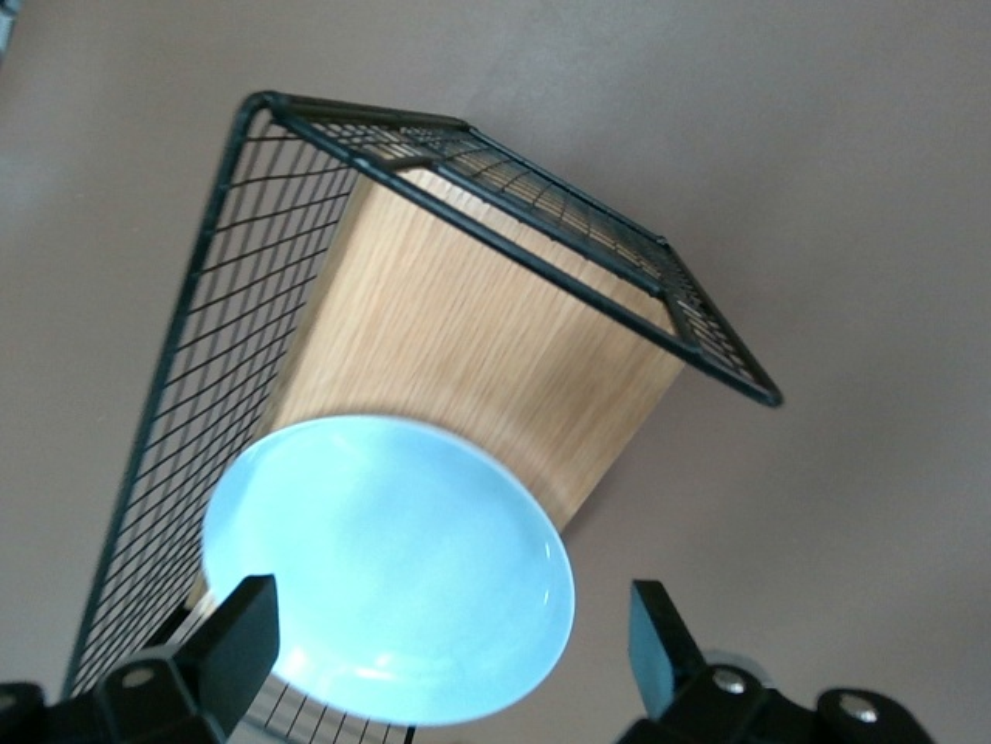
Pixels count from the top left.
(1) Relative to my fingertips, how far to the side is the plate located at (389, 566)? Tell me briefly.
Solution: 1.7 inches left, approximately.
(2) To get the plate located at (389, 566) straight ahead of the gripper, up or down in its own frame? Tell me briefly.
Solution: It's down.
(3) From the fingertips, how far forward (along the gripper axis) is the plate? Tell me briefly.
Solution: Estimated 5.3 inches.
